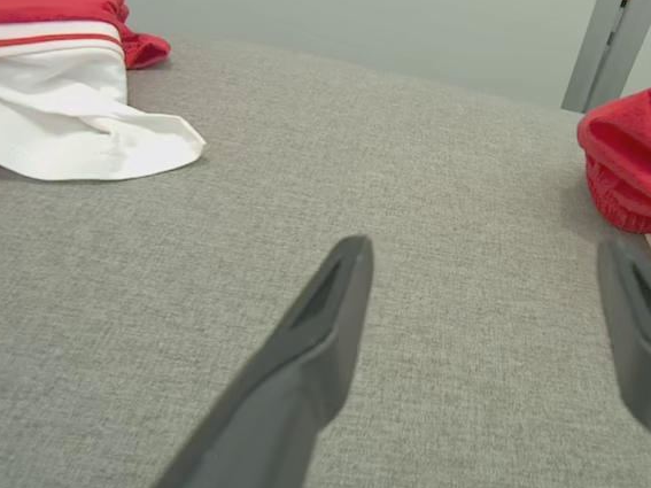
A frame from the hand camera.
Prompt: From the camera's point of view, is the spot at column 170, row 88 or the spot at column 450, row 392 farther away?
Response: The spot at column 170, row 88

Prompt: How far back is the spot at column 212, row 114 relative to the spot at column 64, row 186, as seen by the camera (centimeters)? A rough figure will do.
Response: Around 6 cm

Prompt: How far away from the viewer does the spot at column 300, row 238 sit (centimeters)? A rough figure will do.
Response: Around 27 cm

